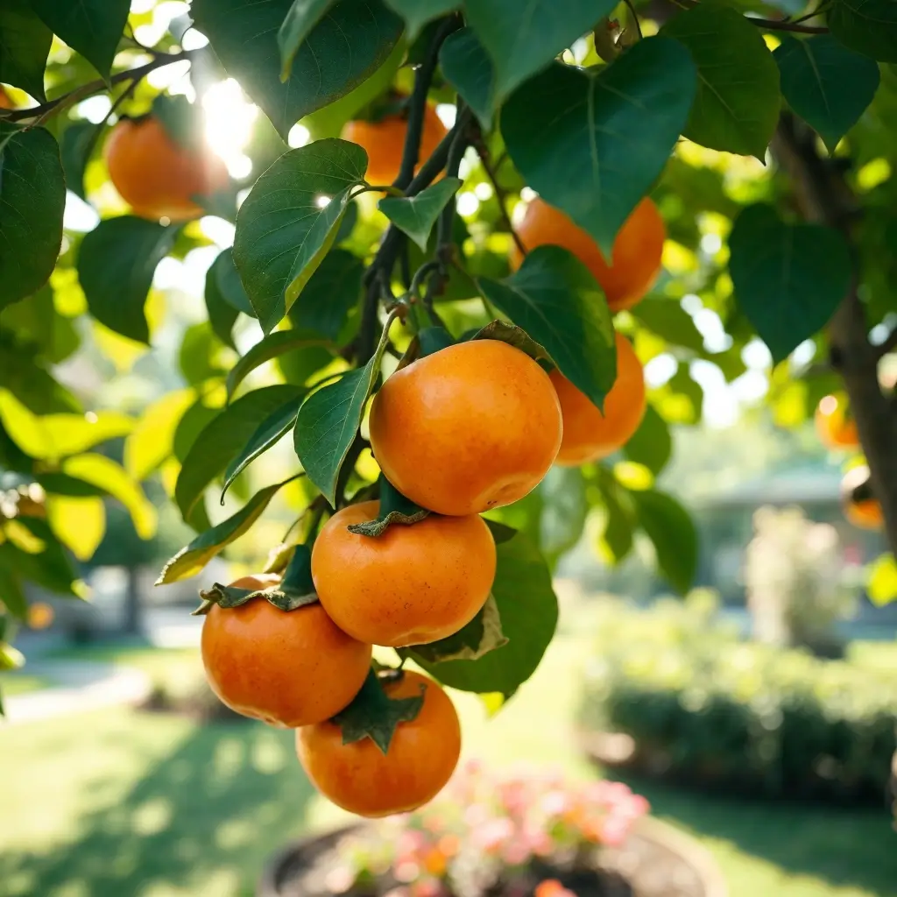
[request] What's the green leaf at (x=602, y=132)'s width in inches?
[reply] 2.9
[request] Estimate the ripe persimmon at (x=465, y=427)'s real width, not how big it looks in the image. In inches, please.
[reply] 2.9
